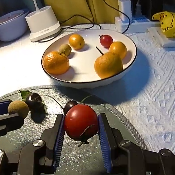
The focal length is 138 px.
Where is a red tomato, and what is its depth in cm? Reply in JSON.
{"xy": [80, 121], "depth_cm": 10.3}
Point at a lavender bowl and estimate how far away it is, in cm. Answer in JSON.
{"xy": [10, 27], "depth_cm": 35.4}
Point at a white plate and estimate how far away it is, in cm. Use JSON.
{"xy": [89, 83], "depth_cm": 17.8}
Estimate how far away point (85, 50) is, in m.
0.275
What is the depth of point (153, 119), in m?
0.150
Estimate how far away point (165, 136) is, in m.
0.130
